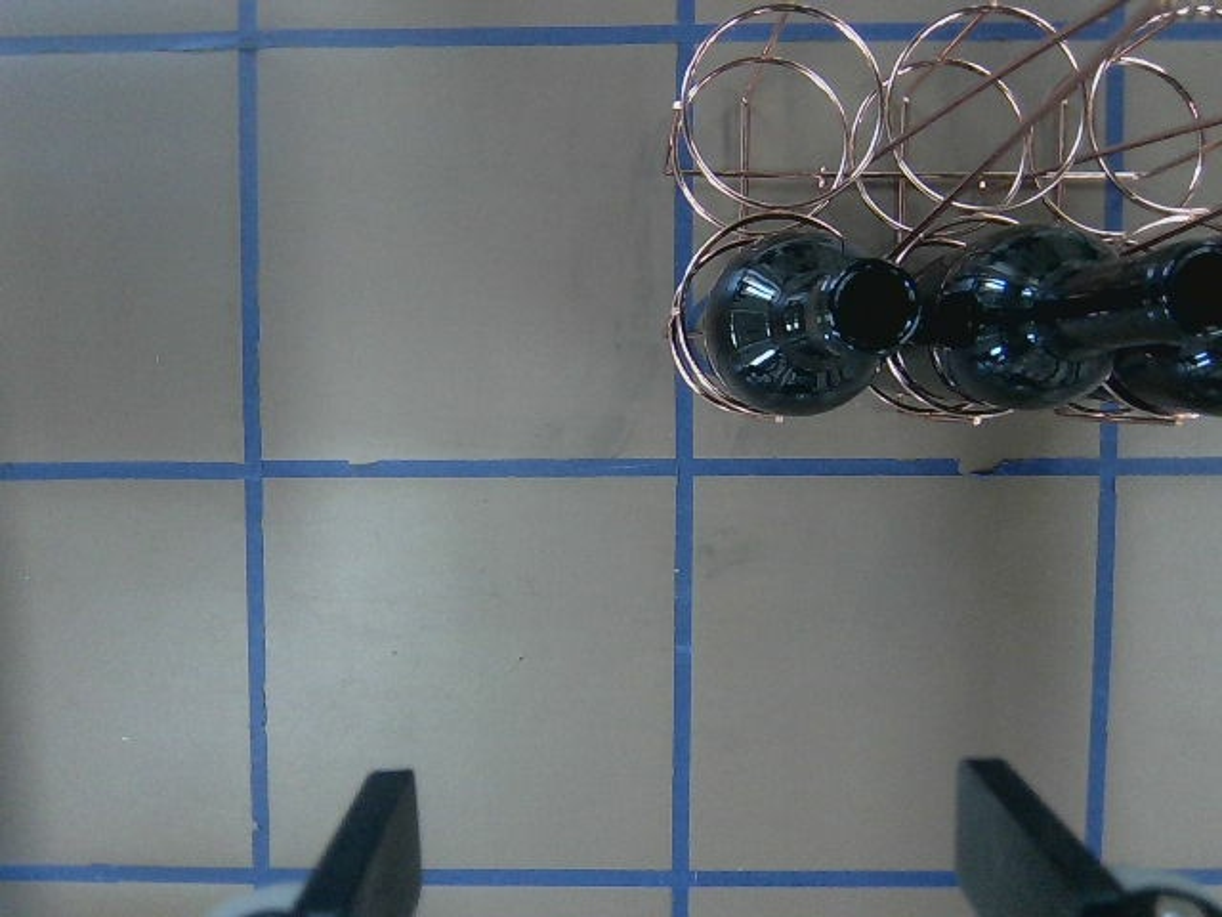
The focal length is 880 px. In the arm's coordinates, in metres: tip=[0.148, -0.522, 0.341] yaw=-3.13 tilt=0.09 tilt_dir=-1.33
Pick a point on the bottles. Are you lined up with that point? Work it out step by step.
Bottles: at (793, 335)
Where the gripper would land: (652, 560)
Offset right in the picture ≈ 0.046 m
Offset up in the picture ≈ 0.099 m
Picture right, in the arm's axes = (cos(yaw), sin(yaw)) = (cos(-3.13), sin(-3.13)) = (-1.000, -0.012)
Picture up, in the arm's axes = (-sin(yaw), cos(yaw)) = (0.012, -1.000)
Move = offset right * picture right + offset up * picture up = 0.046 * (-1.000, -0.012) + 0.099 * (0.012, -1.000) = (-0.045, -0.100) m
New position = tip + move = (0.148, -0.522) + (-0.045, -0.100) = (0.103, -0.622) m
Length of the move = sqrt((-0.045)^2 + (-0.100)^2) = 0.110 m
Lined up (within 0.02 m)? 0.110 >= 0.02, so no
